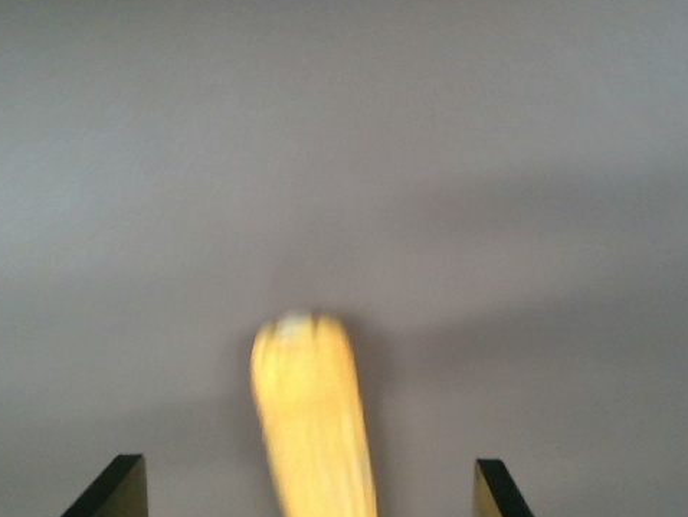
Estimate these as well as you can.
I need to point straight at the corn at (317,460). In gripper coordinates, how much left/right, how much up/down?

0.2 inches to the left / 1.8 inches down.

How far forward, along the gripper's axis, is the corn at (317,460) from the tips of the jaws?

4.0 inches.

